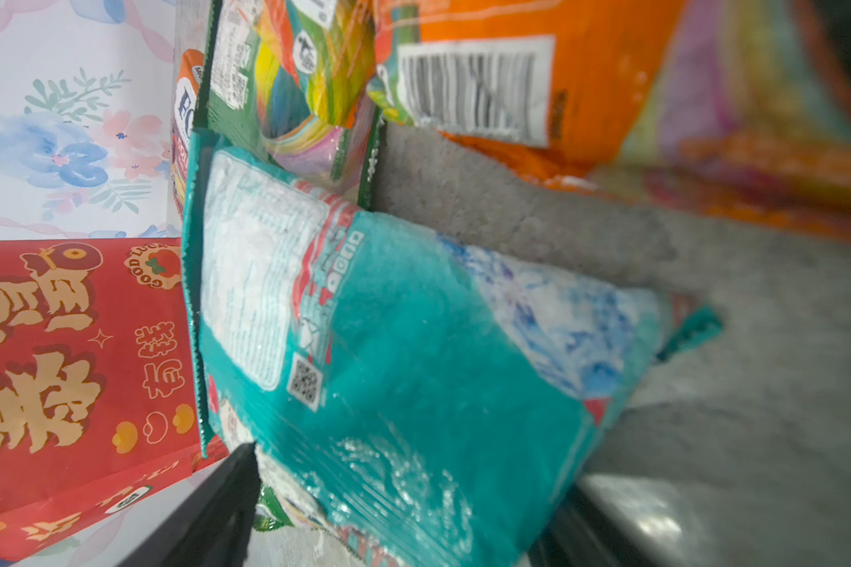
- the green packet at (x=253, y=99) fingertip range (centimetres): 13.3
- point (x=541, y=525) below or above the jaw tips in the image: below
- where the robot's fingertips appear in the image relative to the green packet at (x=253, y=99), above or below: below
